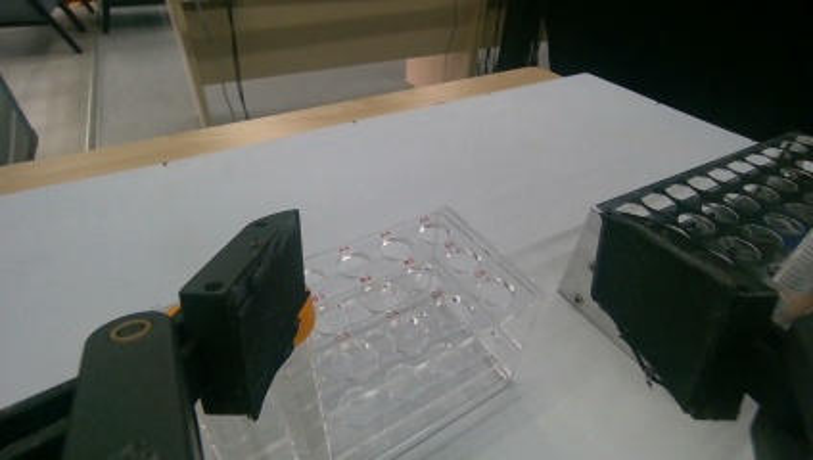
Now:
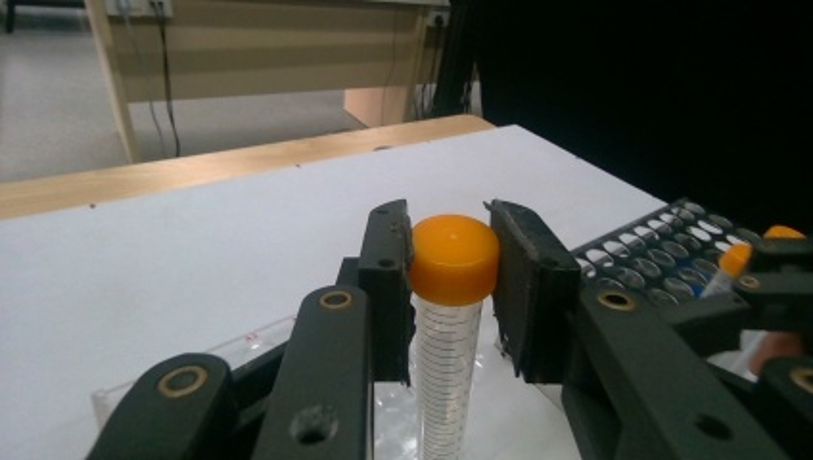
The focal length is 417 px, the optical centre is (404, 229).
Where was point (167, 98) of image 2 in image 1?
[237, 79]
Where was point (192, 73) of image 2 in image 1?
[259, 52]
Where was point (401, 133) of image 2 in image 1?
[460, 88]
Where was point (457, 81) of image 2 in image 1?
[522, 40]
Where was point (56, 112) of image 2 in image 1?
[145, 101]
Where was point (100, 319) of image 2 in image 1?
[171, 260]
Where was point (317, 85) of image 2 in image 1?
[377, 56]
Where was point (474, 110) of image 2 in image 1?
[542, 70]
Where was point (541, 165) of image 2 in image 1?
[615, 112]
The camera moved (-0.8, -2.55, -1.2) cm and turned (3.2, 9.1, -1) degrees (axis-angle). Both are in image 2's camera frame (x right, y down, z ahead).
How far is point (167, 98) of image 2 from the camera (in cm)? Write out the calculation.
In image 1: (237, 79)
Lens distortion: small
Corrected for the turn = (237, 79) rotated by (-3.2, -9.1, 1) degrees = (161, 90)
Shift in y = 90 - 98 = -8 px, too small to triangulate
Depth by eye: about 138.1 cm
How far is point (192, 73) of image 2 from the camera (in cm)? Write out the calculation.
In image 1: (259, 52)
Lens distortion: small
Corrected for the turn = (259, 52) rotated by (-3.2, -9.1, 1) degrees = (187, 64)
Shift in y = 64 - 73 = -9 px, too small to triangulate
Depth by eye: about 139.4 cm
